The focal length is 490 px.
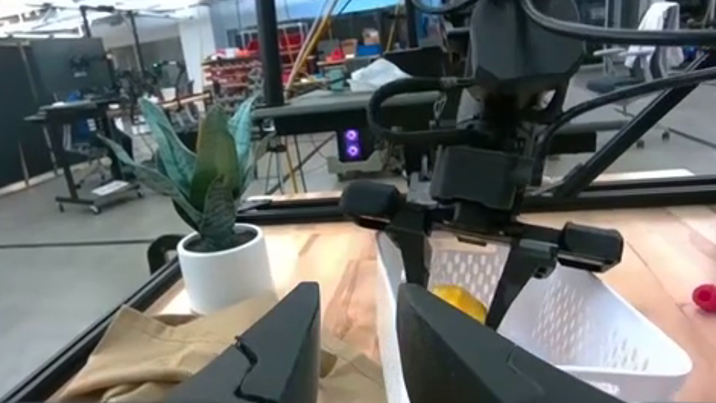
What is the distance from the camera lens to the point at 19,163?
4196mm

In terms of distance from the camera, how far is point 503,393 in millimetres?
62

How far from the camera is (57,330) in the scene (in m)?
2.00

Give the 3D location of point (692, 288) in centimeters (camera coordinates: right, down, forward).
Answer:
(31.5, 8.2, 48.9)

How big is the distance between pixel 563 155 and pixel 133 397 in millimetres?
878

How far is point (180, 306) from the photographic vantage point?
1.744 ft

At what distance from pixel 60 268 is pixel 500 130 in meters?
3.00

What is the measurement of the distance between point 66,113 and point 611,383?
395.6 centimetres

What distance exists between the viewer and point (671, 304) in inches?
18.34

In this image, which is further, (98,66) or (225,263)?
(98,66)

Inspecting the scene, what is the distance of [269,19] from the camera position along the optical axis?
1.10 m

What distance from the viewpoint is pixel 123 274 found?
2.52 m

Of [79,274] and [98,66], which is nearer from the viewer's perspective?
[79,274]

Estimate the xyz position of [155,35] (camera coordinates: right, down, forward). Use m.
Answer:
(-1.906, -1.561, 4.521)

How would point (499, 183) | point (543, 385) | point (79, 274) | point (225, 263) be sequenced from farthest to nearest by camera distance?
point (79, 274) > point (225, 263) > point (499, 183) > point (543, 385)

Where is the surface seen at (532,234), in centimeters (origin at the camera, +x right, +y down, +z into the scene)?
(11.4, 2.2, 33.5)

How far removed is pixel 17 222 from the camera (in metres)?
3.62

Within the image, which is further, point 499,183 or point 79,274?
point 79,274

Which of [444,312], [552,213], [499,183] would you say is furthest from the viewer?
[552,213]

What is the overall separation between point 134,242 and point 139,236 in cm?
9.1

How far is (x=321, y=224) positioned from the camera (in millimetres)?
771

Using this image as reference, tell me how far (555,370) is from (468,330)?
0.051 ft

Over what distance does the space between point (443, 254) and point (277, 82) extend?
2.799 ft
